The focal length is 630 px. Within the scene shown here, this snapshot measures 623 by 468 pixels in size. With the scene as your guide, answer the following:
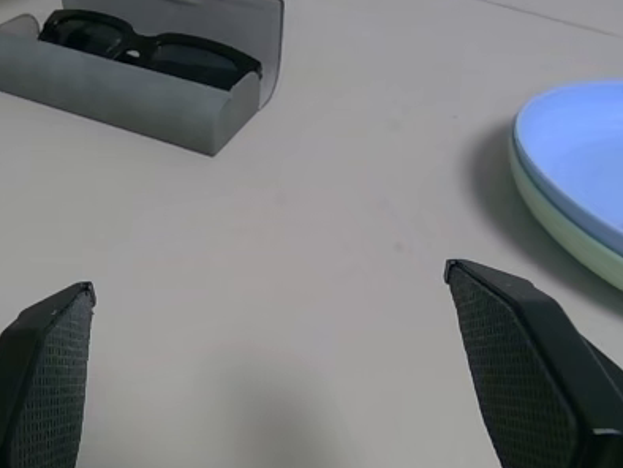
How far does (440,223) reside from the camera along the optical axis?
304mm

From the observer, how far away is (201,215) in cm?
28.1

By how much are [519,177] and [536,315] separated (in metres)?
0.218

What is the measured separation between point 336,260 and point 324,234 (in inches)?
0.68

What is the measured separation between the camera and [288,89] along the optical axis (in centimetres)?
39.1

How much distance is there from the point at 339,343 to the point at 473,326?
0.384ft

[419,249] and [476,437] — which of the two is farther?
[419,249]

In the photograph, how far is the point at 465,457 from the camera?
20.6cm

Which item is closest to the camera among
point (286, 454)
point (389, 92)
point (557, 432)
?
point (557, 432)

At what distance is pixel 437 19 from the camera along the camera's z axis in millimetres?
514

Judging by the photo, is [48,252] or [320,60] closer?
[48,252]

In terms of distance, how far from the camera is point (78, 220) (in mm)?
266

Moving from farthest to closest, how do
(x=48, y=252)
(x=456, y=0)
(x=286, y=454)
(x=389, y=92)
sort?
(x=456, y=0), (x=389, y=92), (x=48, y=252), (x=286, y=454)

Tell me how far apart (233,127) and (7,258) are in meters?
0.135

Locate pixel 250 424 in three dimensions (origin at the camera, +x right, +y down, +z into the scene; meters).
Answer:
(-0.020, 0.063, 0.201)

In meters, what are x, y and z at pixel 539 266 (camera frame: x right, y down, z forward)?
(0.100, 0.015, 0.290)

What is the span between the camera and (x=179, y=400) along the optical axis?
0.203 m

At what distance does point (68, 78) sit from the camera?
0.320 metres

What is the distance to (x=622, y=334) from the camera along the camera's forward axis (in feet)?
0.866

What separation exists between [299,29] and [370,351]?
1.003 ft

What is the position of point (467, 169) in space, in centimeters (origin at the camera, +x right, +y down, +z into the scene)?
(8.1, -3.4, 34.6)

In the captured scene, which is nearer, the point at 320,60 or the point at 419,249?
the point at 419,249

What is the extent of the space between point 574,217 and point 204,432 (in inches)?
6.94
